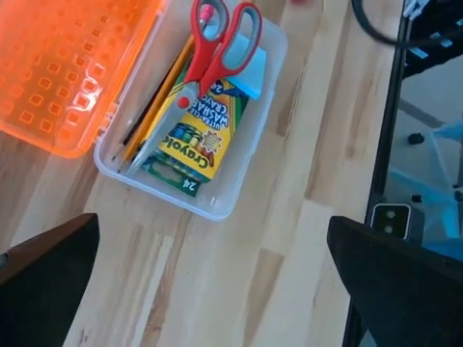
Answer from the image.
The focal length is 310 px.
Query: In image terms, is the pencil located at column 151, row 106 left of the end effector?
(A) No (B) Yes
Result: B
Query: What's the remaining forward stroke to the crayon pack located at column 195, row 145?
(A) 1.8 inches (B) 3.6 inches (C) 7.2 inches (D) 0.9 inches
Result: C
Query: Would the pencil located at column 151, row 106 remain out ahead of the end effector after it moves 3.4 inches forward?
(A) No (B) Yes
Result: B
